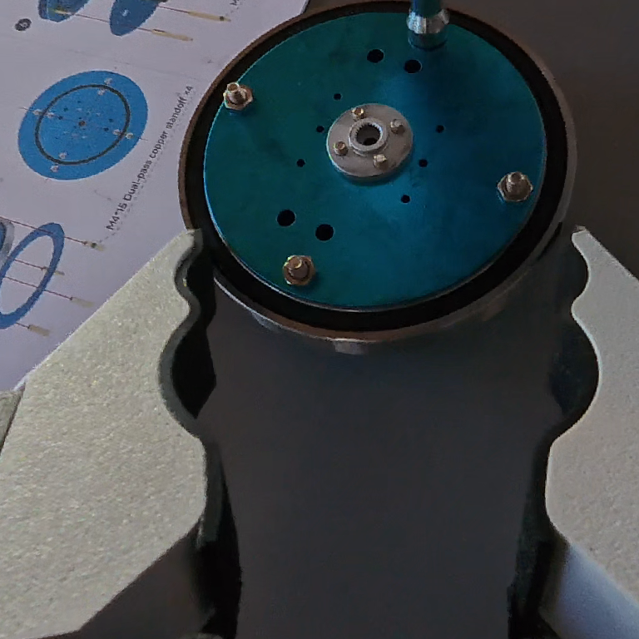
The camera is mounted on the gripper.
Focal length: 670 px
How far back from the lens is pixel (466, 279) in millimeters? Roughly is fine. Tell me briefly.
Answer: By my estimate, pixel (466, 279) is 141 millimeters from the camera.
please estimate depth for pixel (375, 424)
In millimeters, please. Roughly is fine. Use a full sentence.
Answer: In this image, the depth of pixel (375, 424) is roughly 160 millimeters.
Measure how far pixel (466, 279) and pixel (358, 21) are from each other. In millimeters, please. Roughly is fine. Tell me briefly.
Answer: Straight-line distance, pixel (466, 279) to pixel (358, 21): 76 millimeters.
